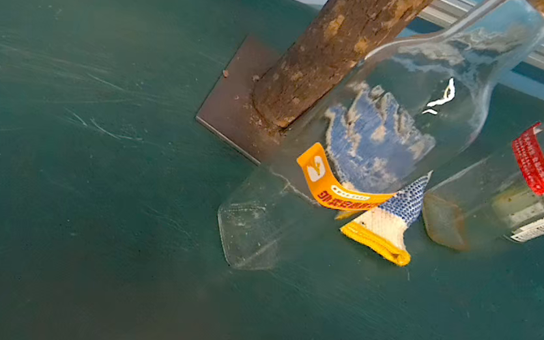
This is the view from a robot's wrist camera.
hey which is further back, the spot at <517, 30> or the spot at <501, 255>

The spot at <501, 255>

Need depth of the spot at <483, 40> from the camera. (Unit: cm) Write numbers in words.

Twenty centimetres

Estimate the distance from the camera to the spot at <269, 30>. (Unit: cm) Write numbers in words.

Forty-nine centimetres

